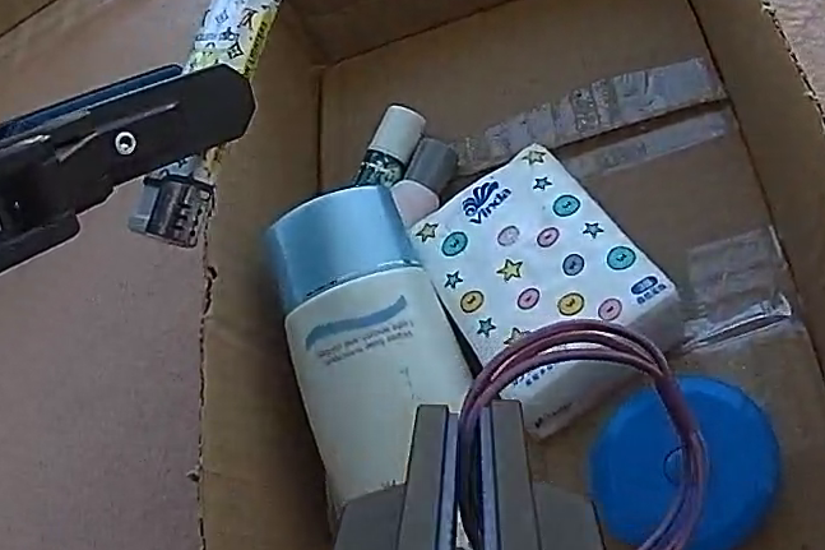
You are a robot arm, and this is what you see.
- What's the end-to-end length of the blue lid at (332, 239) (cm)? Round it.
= 4
